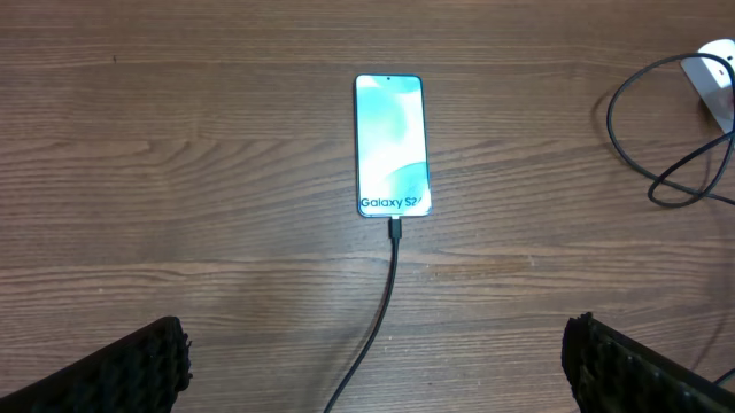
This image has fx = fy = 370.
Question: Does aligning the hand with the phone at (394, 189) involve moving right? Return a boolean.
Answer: true

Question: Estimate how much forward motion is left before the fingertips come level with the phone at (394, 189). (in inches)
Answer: 11.2 inches

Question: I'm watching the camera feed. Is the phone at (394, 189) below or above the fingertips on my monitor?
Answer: above

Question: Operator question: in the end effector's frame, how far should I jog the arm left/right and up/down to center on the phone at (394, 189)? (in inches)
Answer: right by 1.1 inches and down by 3.2 inches

